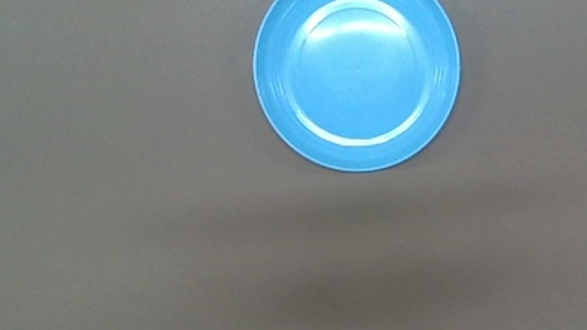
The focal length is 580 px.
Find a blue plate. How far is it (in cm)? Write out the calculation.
Pixel: (358, 48)
Edges: (254, 66), (458, 66)
Size in the image = 458 - 254 = 204 px
Actual size: about 19.6 cm
Depth = focal length * actual size / size in the image = 580 * 19.6 / 204 = 55.7 cm
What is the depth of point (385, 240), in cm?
61.8
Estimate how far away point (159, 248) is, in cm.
61.5
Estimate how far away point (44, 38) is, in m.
0.564
